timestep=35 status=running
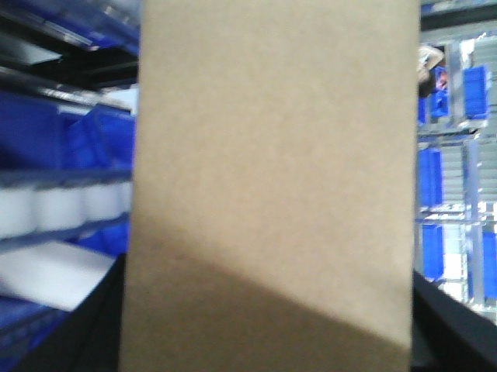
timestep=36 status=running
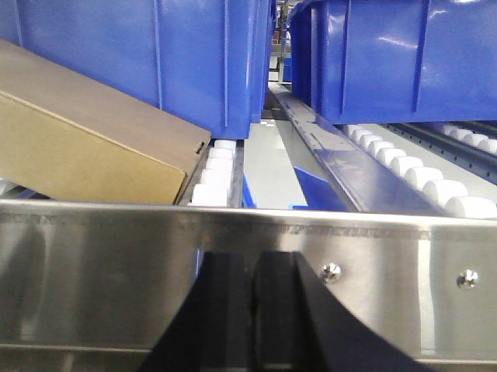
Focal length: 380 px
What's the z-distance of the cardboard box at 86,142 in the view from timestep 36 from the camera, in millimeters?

232 mm, roughly.

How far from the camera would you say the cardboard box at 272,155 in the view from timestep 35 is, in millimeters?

The camera is 79 mm from the cardboard box at 272,155 in the view from timestep 35.

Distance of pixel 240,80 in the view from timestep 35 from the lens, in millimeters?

Maybe 80 mm.

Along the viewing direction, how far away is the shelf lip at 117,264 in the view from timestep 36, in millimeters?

Somewhere near 174 mm.

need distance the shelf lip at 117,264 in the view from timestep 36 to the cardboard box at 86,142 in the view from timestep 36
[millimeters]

It comes to 92 mm.

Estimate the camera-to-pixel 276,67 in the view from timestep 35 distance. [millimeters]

The camera is 79 mm from pixel 276,67 in the view from timestep 35.

